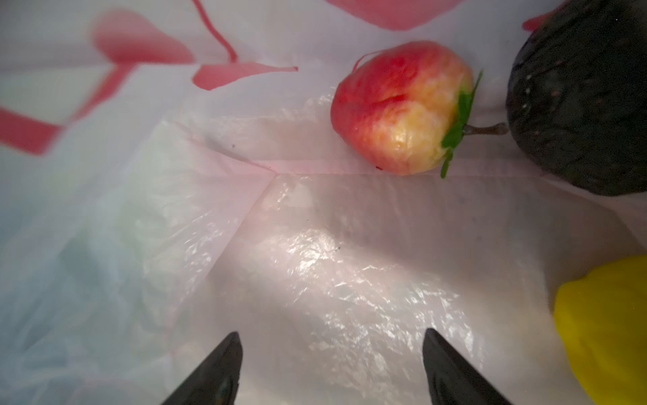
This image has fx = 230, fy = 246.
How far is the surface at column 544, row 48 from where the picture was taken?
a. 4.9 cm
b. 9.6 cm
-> b. 9.6 cm
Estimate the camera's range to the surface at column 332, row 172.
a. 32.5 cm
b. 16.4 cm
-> b. 16.4 cm
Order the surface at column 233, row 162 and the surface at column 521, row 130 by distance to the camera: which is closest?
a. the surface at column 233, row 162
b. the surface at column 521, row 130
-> b. the surface at column 521, row 130
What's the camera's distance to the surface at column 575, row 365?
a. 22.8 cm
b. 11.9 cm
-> b. 11.9 cm
